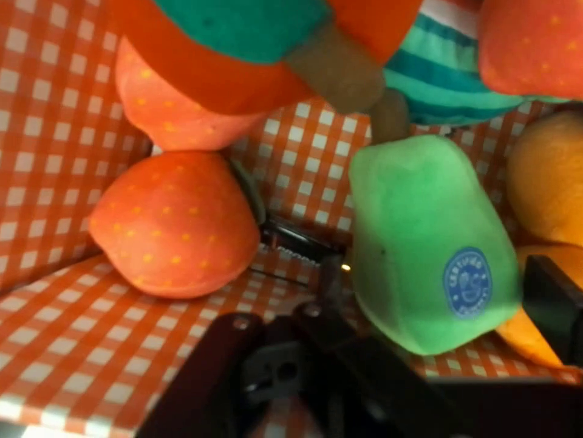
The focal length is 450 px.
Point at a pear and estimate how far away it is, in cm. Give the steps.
Pixel: (423, 213)
Edges: (370, 146), (470, 341)
Size in pixels = √((470 − 370)² + (341 − 146)²) = 219 px
True size ≈ 7.6 cm
Distance from the camera = focal length × true size / size in pixels = 450 × 7.6 / 219 = 15.6 cm
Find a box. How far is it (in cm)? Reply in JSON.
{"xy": [19, 200], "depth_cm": 12.9}
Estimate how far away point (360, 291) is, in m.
0.165
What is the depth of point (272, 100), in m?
0.105
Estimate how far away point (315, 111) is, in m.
0.191
